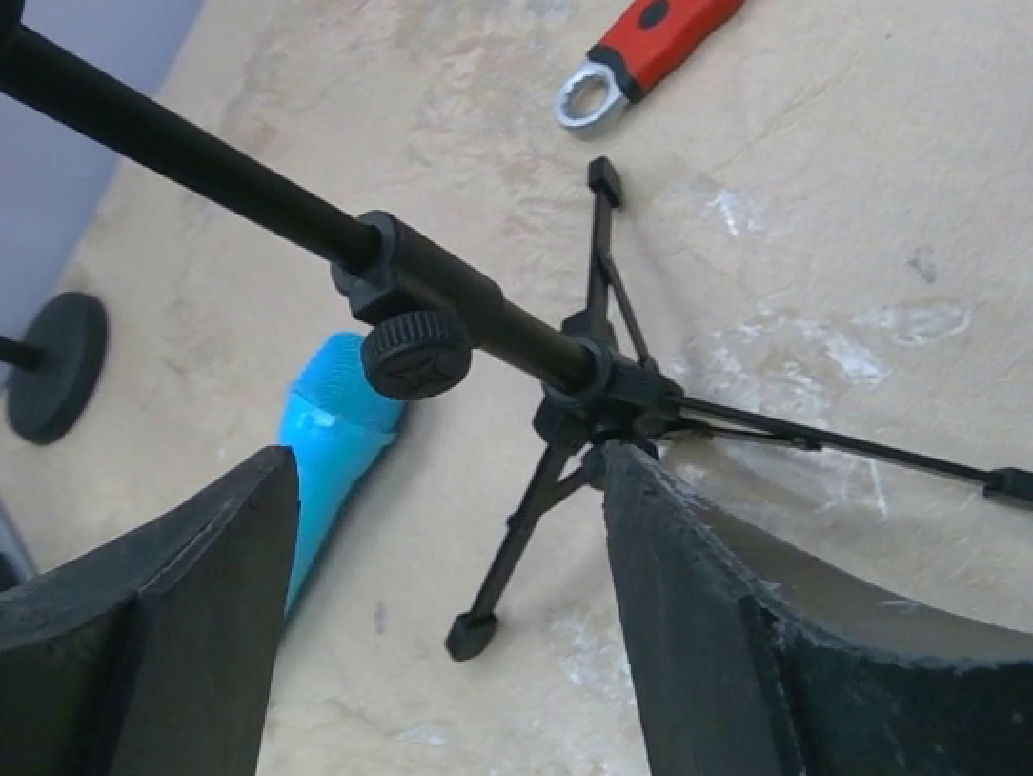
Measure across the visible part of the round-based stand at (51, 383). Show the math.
Physical size ≈ 10.5 cm
Edges: (31, 440), (84, 293)
Size in the image = √((84 − 31)² + (440 − 293)²) = 156 px
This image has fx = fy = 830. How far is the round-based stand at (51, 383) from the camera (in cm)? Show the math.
Distance from the camera = focal length × physical size / size in the image = 830 × 10.5 / 156 = 55.9 cm
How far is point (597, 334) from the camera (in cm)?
25.1
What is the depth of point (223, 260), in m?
0.499
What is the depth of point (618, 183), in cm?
32.9
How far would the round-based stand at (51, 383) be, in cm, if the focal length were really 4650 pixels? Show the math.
Distance from the camera = focal length × physical size / size in the image = 4650 × 10.5 / 156 = 313.0 cm
